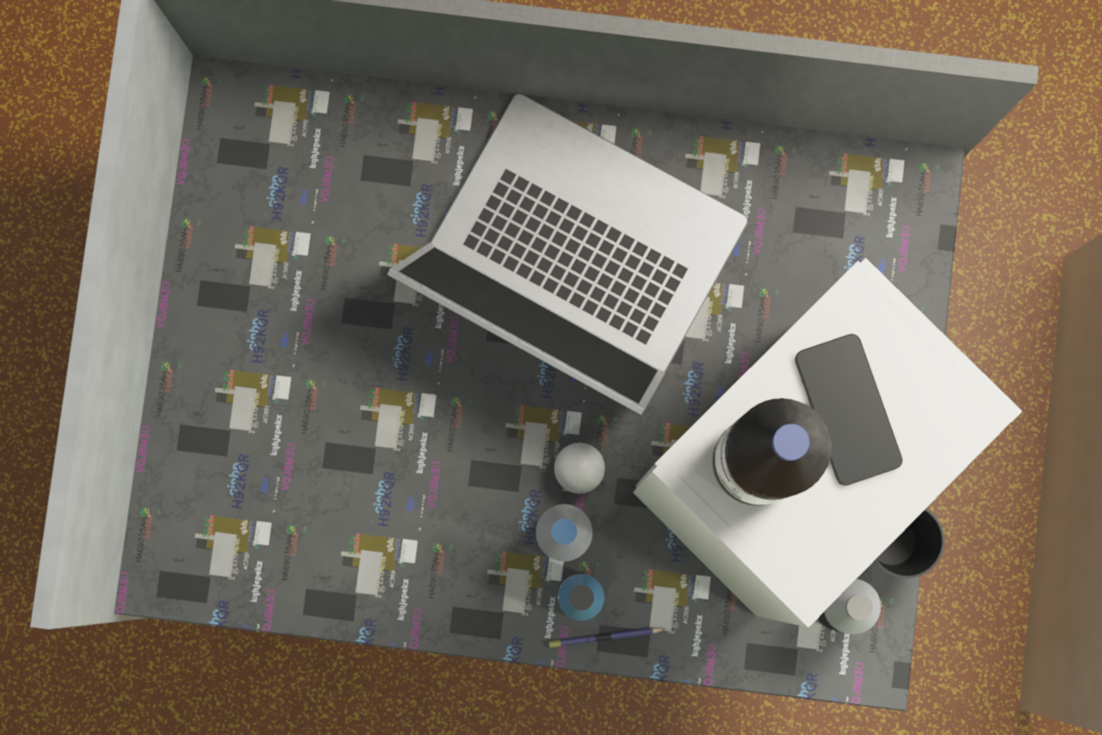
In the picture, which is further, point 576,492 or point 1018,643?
point 1018,643

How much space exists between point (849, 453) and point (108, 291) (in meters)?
0.863

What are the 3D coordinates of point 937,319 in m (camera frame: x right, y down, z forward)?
(0.486, -0.060, 2.638)

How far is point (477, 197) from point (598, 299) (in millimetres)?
201

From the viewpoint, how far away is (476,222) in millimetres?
2639

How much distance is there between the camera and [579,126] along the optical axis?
2652 mm

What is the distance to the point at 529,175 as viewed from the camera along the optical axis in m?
2.645

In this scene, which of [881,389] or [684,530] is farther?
[684,530]

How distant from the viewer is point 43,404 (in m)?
3.436

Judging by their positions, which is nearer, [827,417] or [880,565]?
[827,417]

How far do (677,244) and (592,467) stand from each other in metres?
0.306

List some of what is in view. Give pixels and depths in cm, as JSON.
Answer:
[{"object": "phone", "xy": [849, 409], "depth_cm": 207.5}]

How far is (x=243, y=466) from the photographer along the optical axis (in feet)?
8.604

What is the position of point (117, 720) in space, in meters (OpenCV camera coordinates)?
(-0.700, 0.571, 3.386)

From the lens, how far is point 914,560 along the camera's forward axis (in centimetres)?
257.2

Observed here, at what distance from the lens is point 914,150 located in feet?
8.724

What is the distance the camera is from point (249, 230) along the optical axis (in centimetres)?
265.2

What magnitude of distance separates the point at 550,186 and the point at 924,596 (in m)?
1.141
